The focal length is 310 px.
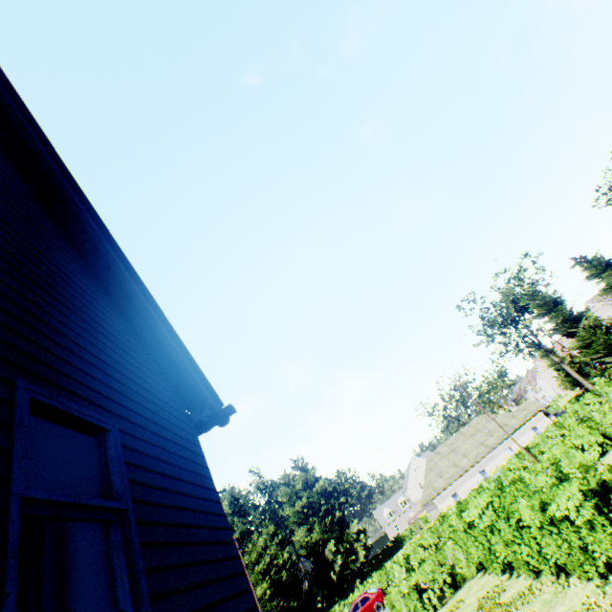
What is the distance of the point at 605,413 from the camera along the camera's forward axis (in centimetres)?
2006

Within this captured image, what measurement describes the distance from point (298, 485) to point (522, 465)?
149ft

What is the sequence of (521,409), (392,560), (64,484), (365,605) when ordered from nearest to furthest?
1. (64,484)
2. (365,605)
3. (392,560)
4. (521,409)

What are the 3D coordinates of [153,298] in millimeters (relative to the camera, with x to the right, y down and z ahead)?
(-2356, -111, 4727)

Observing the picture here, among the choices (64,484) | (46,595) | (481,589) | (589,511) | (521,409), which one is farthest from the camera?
(521,409)

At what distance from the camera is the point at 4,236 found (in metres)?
2.87

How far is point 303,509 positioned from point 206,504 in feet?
229

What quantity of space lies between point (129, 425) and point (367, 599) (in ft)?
110

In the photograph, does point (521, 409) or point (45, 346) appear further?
point (521, 409)

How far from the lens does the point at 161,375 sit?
4.74 m

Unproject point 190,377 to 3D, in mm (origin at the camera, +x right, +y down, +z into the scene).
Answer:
(-1806, 1117, 4797)

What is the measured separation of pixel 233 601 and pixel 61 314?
334 cm

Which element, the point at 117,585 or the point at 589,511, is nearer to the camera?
the point at 117,585

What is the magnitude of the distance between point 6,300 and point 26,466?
1.37m

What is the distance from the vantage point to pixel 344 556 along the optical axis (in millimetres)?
55344

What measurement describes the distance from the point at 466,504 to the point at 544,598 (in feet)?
17.5

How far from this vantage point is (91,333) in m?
3.40

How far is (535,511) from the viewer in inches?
395

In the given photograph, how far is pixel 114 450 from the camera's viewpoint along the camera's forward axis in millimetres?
2609

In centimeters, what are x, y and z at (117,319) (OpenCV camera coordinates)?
(-267, 20, 432)

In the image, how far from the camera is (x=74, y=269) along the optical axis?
3.92 m

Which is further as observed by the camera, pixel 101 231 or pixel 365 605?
pixel 365 605

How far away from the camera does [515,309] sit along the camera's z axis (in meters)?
51.9
